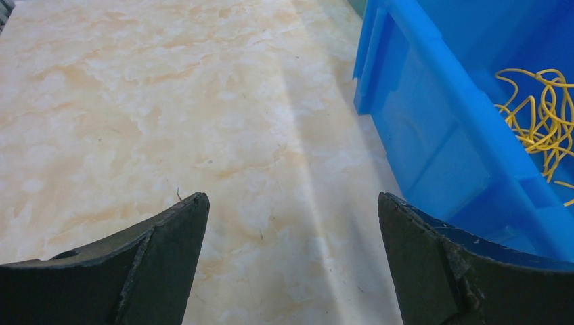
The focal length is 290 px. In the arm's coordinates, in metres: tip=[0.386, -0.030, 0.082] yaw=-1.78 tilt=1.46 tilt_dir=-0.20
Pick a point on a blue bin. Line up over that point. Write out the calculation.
Blue bin: at (437, 44)
Where the gripper would land: (297, 243)
Offset right in the image ≈ 0.069 m
Offset up in the image ≈ 0.050 m
Image right, in the arm's axes = (cos(yaw), sin(yaw)) = (cos(-1.78), sin(-1.78)) = (-0.208, -0.978)
Image up, in the arm's axes = (-sin(yaw), cos(yaw)) = (0.978, -0.208)
Move = offset right × image right + offset up × image up = 0.069 × (-0.208, -0.978) + 0.050 × (0.978, -0.208) = (0.035, -0.078) m
Target = tip + move = (0.386, -0.030) + (0.035, -0.078) = (0.421, -0.108) m
Length of the move = √(0.035² + (-0.078)²) = 0.085 m
Lined up before moving (within 0.02 m)? 0.085 ≥ 0.02, so no
